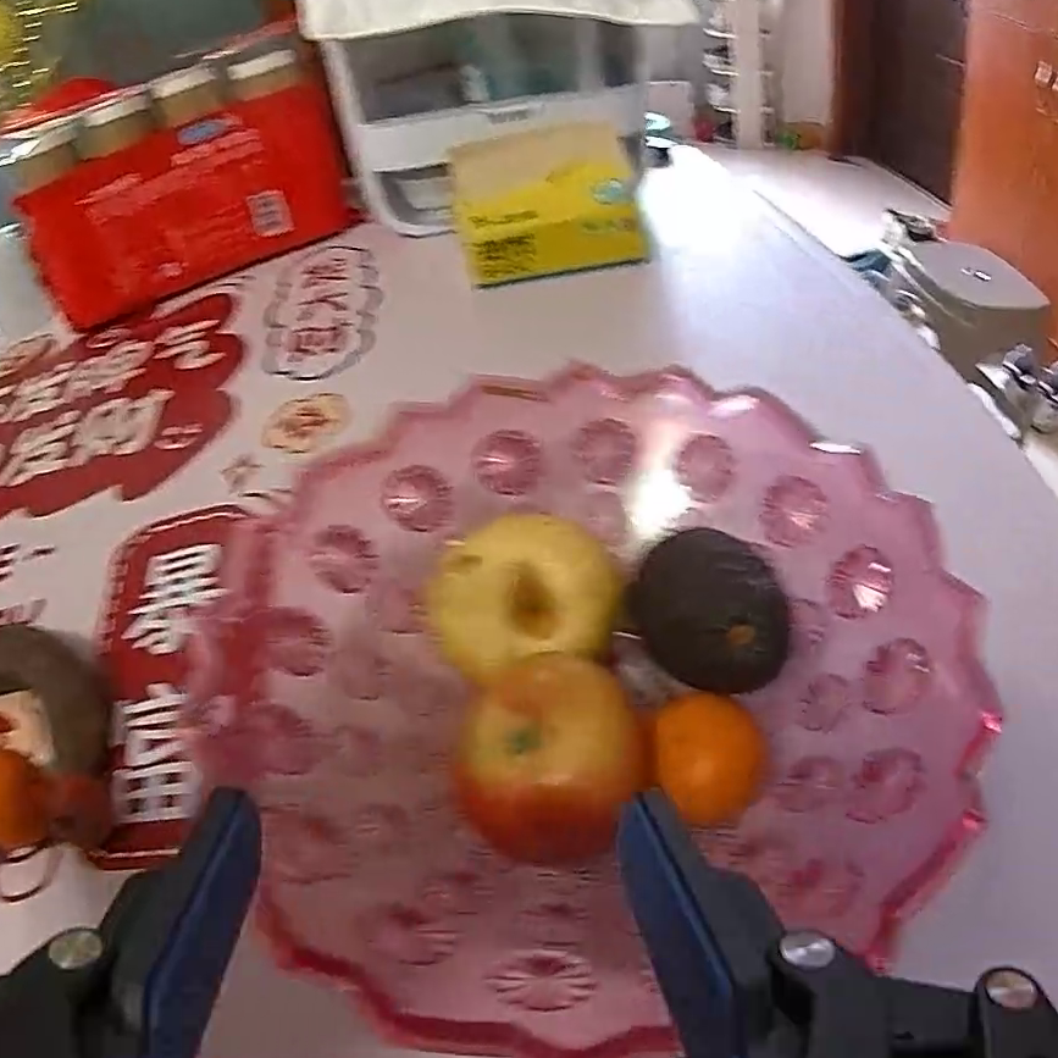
**Pulling the dark avocado to centre it in the picture: is the trailing edge its left or right side?
[a] right
[b] left**
a

**If this photo were turned upside down, would the dark avocado show up to the right or left of the yellow apple near (x=521, y=598)?
[a] right
[b] left**
b

**Listing them right to left as the camera sees them, which should I name first, the red apple near (x=544, y=757) or the orange near (x=703, y=757)?
[a] the red apple
[b] the orange**
b

